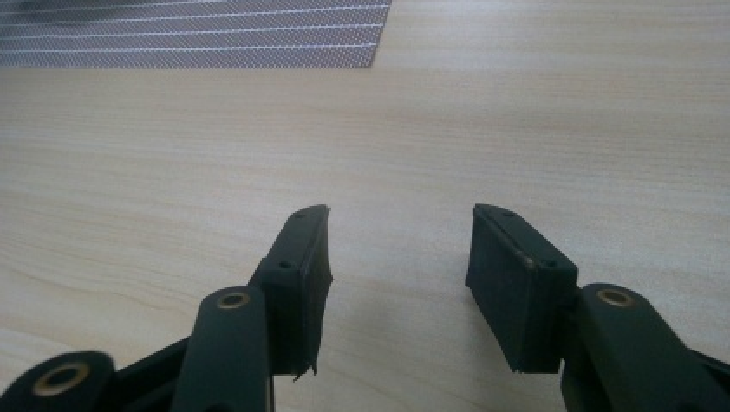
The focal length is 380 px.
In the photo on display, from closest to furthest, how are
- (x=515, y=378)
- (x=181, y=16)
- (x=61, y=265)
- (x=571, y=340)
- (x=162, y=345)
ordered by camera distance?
1. (x=571, y=340)
2. (x=515, y=378)
3. (x=162, y=345)
4. (x=61, y=265)
5. (x=181, y=16)

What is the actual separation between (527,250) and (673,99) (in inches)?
4.27

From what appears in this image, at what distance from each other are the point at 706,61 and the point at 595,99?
0.130 feet

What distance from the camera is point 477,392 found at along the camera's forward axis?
0.367 ft

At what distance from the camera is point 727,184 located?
4.68 inches

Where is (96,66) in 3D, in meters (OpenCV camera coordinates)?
(-0.158, -0.082, 0.219)

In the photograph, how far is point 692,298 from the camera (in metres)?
0.109

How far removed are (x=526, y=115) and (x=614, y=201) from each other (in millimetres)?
44

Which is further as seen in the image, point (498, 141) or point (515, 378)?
point (498, 141)

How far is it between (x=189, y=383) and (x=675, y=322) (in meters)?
0.127

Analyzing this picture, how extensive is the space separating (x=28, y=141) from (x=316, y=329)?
0.225m

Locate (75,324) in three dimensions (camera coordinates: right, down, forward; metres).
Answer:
(-0.120, 0.049, 0.154)

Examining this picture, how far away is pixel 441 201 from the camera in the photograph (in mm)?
139

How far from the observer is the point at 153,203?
0.559 feet

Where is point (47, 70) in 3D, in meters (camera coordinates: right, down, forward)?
(-0.195, -0.083, 0.229)

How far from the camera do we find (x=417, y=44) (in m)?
0.172

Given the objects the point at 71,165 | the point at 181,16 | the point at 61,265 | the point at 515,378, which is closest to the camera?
the point at 515,378

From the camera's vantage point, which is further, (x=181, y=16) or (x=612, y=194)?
(x=181, y=16)

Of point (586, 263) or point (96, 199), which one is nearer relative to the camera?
point (586, 263)

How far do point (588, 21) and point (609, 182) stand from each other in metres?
0.074

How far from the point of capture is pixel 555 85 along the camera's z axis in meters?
0.147

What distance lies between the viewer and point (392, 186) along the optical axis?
146mm

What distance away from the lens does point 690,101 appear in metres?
0.132
